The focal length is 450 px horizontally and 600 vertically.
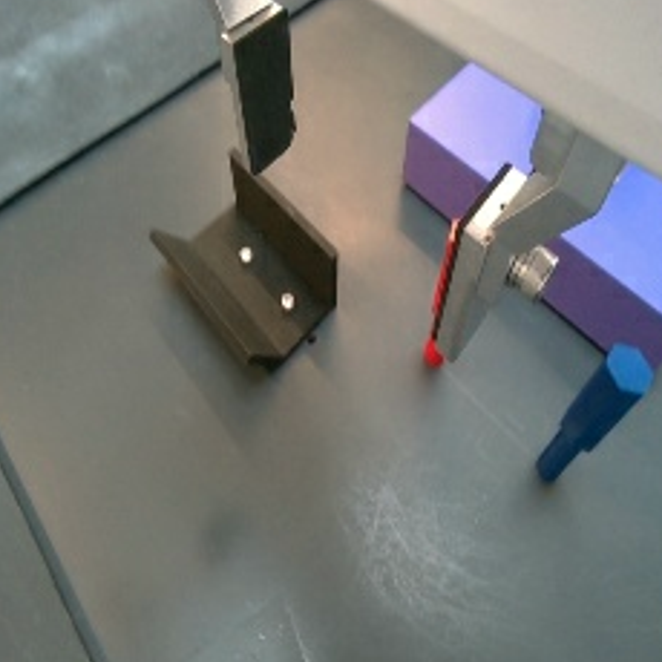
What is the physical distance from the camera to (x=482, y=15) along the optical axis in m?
0.067

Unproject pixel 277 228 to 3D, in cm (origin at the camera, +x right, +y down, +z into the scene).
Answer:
(-4.2, -6.1, 35.8)

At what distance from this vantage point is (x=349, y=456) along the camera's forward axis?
307 mm

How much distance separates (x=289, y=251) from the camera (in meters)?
0.360

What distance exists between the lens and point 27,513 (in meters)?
0.288

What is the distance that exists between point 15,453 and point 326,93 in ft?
1.223

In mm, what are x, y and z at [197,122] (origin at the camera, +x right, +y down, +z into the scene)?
(-137, -160, 455)

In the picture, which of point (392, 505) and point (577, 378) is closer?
point (392, 505)

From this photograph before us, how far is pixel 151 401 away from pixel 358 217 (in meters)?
0.207

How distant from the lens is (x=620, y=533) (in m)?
0.288

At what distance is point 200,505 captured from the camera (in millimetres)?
292

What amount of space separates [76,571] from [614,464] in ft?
1.164

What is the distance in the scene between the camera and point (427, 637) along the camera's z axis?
26.2 centimetres

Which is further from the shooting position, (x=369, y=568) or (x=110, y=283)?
(x=110, y=283)

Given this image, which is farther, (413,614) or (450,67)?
(450,67)

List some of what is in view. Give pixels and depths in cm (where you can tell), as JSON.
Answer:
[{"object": "red peg", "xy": [436, 303]}, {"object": "dark fixture", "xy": [251, 286], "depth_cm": 35.9}]

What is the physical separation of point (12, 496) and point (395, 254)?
1.000 ft

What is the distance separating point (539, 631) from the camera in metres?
0.264
